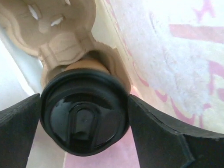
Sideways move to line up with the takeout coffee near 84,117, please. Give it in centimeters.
right: 0.1

